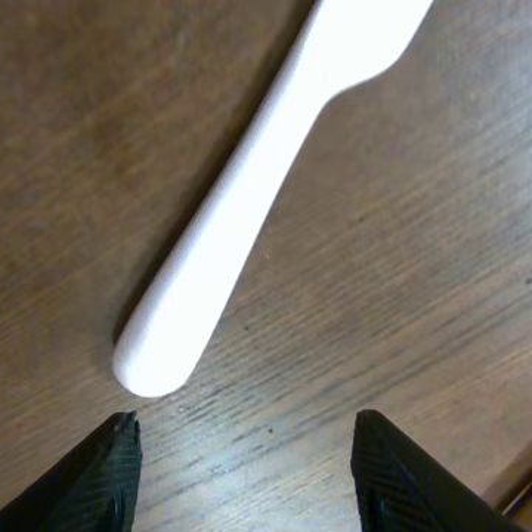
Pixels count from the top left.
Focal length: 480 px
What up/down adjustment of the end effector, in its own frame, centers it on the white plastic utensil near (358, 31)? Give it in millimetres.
72mm up
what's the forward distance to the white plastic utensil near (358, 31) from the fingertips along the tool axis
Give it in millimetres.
Approximately 49mm
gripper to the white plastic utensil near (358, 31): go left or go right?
Right
